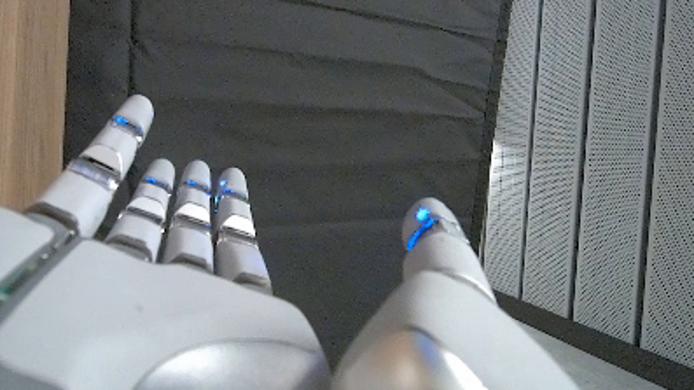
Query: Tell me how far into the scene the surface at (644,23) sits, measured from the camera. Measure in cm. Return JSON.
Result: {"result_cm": 138.6}
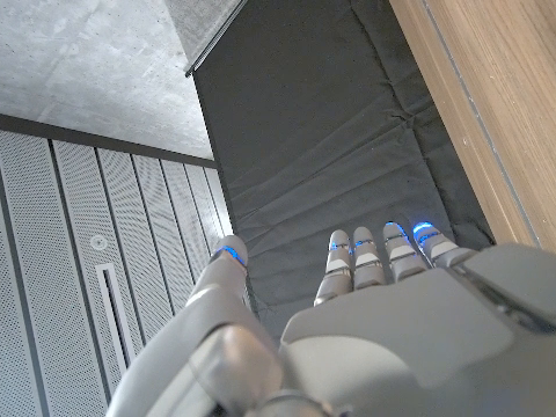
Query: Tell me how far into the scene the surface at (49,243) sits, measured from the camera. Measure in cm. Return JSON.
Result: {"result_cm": 122.5}
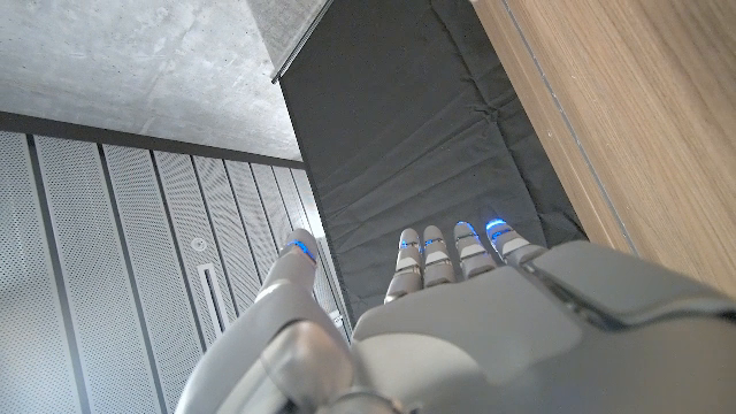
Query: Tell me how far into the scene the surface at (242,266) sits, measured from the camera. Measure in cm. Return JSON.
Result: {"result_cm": 153.3}
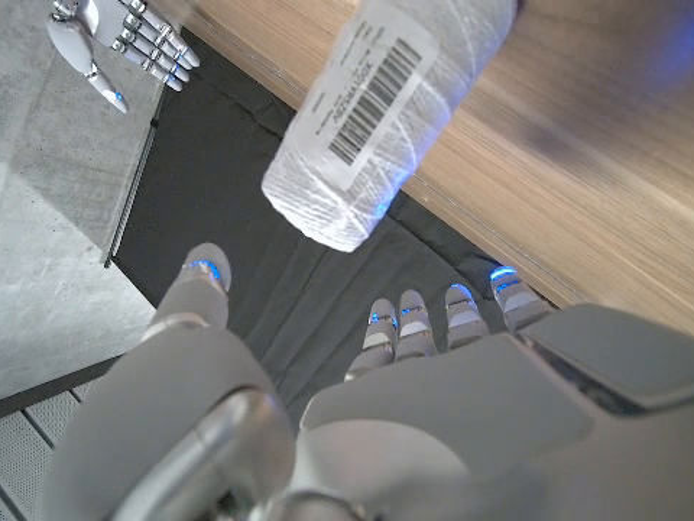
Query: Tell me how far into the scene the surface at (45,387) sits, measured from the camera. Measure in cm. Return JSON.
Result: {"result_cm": 135.5}
